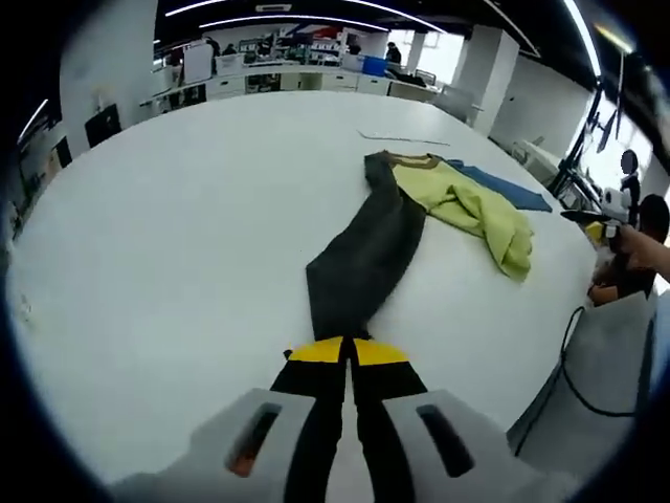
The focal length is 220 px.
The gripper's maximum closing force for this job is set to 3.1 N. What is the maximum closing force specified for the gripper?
3.1 N

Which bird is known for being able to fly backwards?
The hummingbird

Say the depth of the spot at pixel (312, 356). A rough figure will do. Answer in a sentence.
Along the camera's viewing axis, the spot at pixel (312, 356) is 94 millimetres out.

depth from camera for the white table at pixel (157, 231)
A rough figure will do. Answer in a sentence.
From the lens, the white table at pixel (157, 231) is about 218 millimetres away.

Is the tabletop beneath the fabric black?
No, it is white.

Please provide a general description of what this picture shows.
A gripper with yellow-tipped jaws is positioned over a white table on which a dark, yellow-green and blue garment lies, with an office-like workspace in the background.

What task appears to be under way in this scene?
A gripper appears to be handling a garment on a table.

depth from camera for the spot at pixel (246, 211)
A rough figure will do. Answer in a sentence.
Along the camera's viewing axis, the spot at pixel (246, 211) is 263 millimetres out.

